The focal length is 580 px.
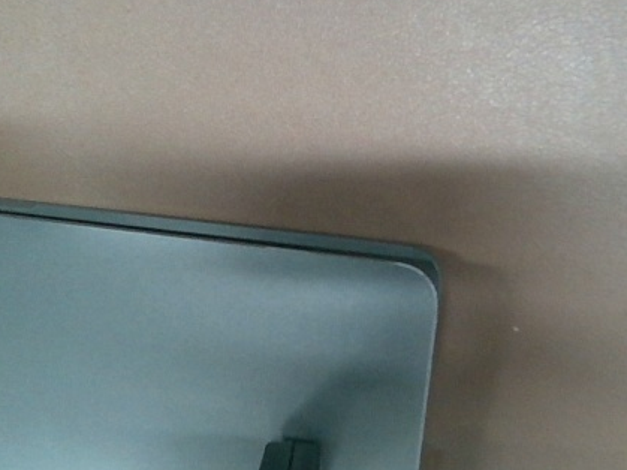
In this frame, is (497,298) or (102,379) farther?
(102,379)

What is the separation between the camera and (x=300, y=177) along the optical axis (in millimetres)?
165

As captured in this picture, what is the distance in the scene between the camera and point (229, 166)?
0.170 meters

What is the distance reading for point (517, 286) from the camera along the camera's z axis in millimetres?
156

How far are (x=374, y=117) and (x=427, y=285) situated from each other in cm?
4.7

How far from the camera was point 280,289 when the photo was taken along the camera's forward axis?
0.160 metres

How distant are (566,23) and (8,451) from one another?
21.4 centimetres

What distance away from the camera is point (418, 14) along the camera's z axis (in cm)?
15.0

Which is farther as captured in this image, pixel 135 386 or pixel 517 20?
pixel 135 386

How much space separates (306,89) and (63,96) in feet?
0.248

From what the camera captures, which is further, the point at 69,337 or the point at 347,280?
the point at 69,337

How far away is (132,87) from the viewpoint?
0.173m

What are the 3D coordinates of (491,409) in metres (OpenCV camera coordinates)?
(0.052, 0.051, 0.163)

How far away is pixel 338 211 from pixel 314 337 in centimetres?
3.6

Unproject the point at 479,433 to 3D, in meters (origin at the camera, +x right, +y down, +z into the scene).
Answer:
(0.049, 0.058, 0.165)

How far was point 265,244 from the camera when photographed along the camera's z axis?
16.1 centimetres

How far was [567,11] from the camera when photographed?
14.2 centimetres

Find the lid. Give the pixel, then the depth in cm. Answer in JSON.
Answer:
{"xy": [151, 343], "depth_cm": 17.4}
